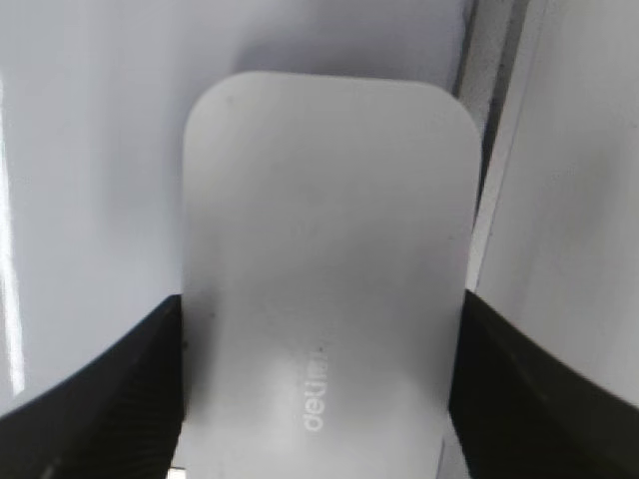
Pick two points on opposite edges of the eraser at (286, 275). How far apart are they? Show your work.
Actual size ≈ 5.8 cm
Endpoints: (184, 275), (464, 277)
Size in pixels = √((464 - 184)² + (277 - 275)²) = 280 px
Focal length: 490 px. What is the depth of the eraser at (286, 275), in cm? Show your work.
Depth = focal length × actual size / size in pixels = 490 × 5.8 / 280 = 10.2 cm
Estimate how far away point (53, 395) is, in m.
0.076
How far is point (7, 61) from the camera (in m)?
0.138
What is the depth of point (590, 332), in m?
0.161
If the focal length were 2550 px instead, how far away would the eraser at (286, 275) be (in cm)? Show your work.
Depth = focal length × actual size / size in pixels = 2550 × 5.8 / 280 = 52.8 cm
